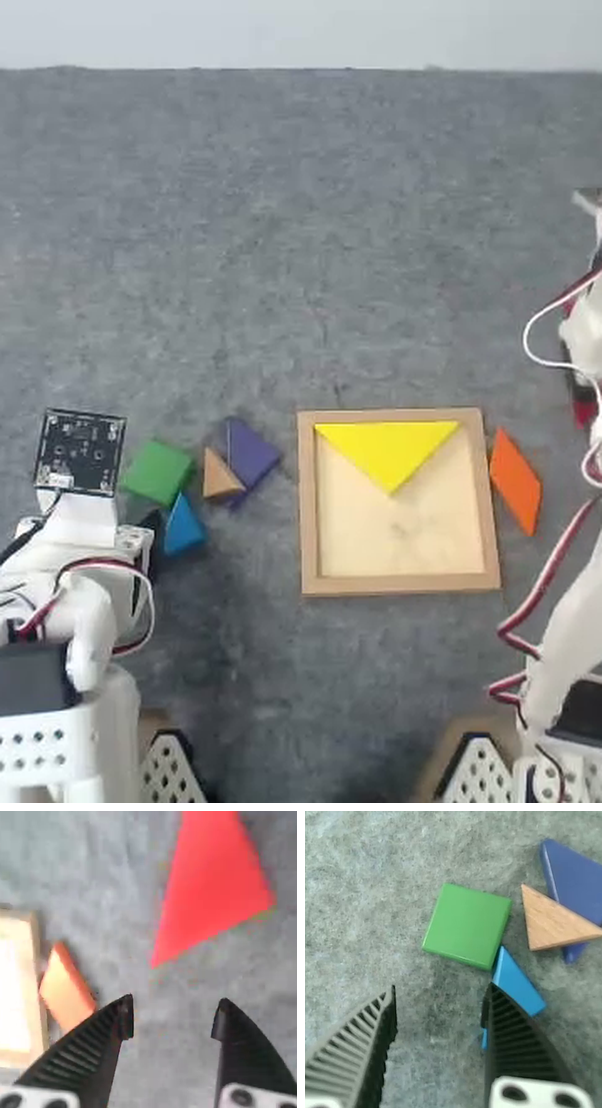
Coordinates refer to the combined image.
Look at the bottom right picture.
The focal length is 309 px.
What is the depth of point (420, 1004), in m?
0.14
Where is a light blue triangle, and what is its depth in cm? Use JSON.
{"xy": [517, 987], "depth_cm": 12.7}
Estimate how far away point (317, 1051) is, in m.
0.09
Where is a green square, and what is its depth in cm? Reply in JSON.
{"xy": [467, 926], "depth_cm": 13.6}
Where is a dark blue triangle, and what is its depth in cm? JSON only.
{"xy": [583, 880], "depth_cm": 13.6}
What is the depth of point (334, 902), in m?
0.15
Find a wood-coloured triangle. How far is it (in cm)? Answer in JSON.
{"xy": [553, 921], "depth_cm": 12.7}
